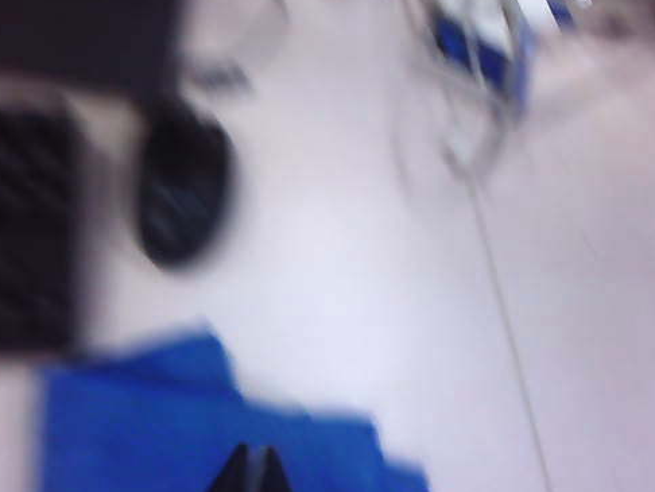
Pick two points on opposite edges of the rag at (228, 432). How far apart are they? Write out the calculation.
Actual span ≈ 17.8 cm
Endpoints: (39, 432), (376, 432)
Apparent span = 376 − 39 = 337 px
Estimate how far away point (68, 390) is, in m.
0.283
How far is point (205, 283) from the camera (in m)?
0.359
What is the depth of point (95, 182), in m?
0.360
